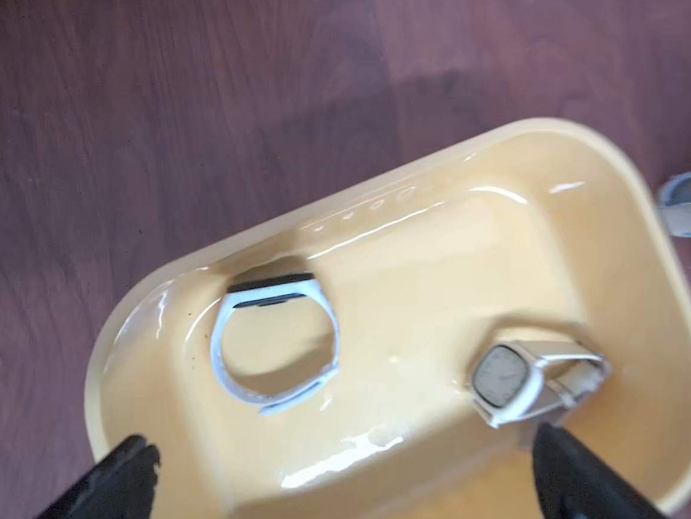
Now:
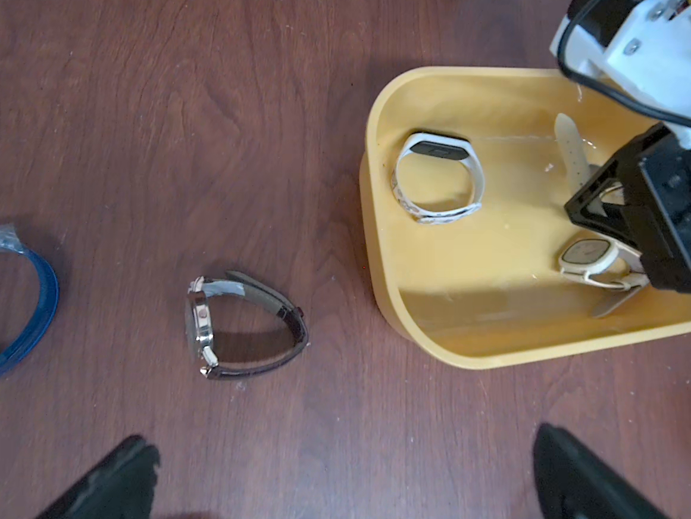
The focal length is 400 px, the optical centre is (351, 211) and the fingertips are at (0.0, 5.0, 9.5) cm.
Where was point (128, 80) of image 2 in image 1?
out of view
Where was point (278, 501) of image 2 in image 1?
out of view
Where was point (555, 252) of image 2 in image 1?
[464, 365]
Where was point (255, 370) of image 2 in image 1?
out of view
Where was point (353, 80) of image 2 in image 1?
[140, 224]
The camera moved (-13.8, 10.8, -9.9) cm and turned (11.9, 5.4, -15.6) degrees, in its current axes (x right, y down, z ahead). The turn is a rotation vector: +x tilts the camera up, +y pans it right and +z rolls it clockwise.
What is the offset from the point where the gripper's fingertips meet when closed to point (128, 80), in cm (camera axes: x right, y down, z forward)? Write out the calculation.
Same point in image 1: out of view, so can't triangulate
Depth ≈ 26.1 cm
Right of the camera ≈ -14.6 cm
Down from the camera ≈ -8.0 cm
From the fingertips = (right, down, depth) − fingertips = (-14.6, -8.0, 26.1) − (0.0, 5.0, 9.5) = (-14.6, -13.0, 16.6) cm
Between the fingers? no
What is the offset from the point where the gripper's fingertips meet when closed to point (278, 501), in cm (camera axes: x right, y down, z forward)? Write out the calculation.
Same point in image 1: out of view, so can't triangulate
Depth ≈ 22.5 cm
Right of the camera ≈ -4.1 cm
Down from the camera ≈ 15.2 cm
From the fingertips = (right, down, depth) − fingertips = (-4.1, 15.2, 22.5) − (0.0, 5.0, 9.5) = (-4.1, 10.2, 13.0) cm
Between the fingers? no
